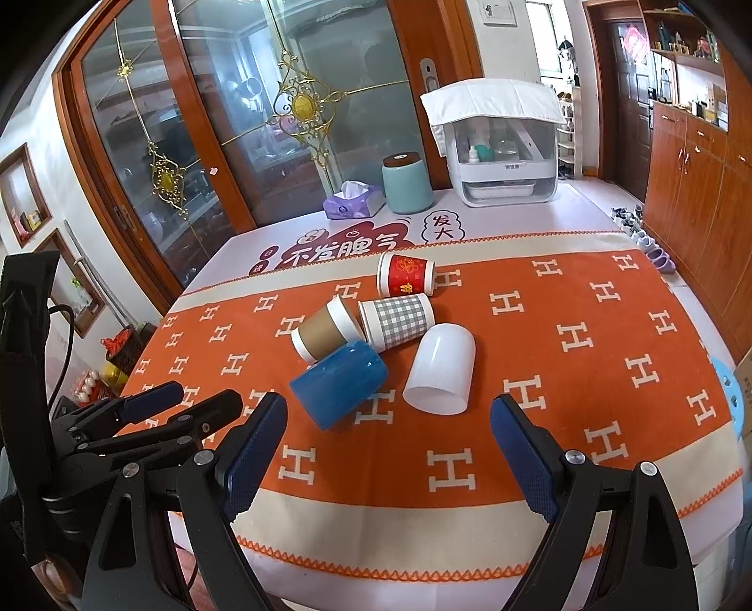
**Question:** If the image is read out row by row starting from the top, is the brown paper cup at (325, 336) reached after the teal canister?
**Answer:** Yes.

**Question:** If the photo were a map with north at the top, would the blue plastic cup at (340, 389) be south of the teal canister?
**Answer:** Yes.

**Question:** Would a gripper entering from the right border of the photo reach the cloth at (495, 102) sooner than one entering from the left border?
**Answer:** Yes.

